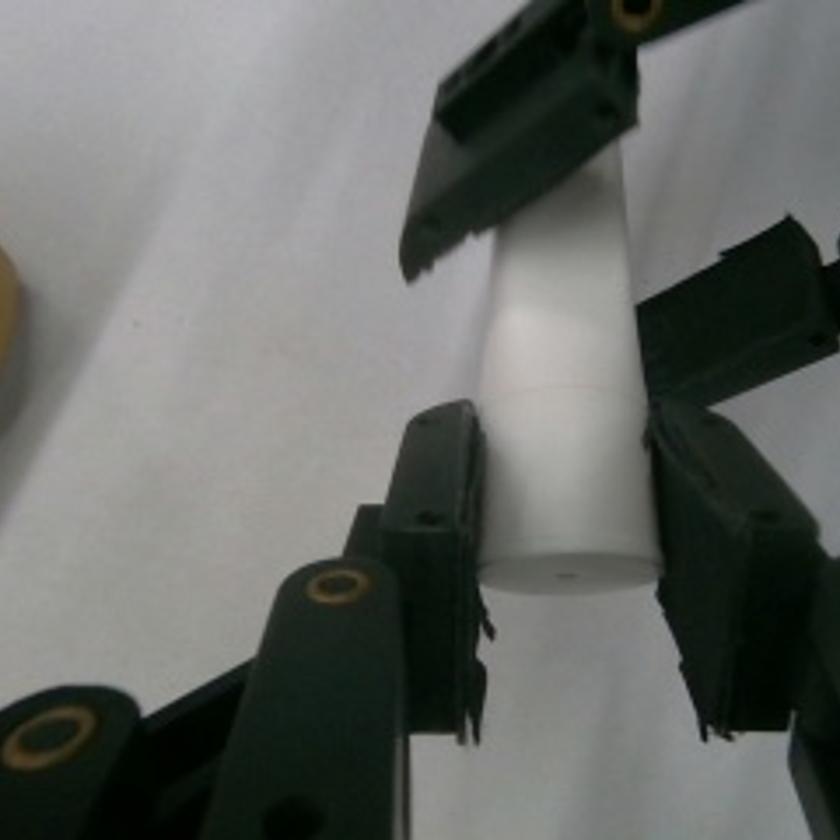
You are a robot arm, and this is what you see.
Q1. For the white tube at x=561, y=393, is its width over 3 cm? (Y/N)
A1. N

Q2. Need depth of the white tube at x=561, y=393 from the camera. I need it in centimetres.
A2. 8.4 cm

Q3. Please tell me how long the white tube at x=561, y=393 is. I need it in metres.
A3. 0.049 m

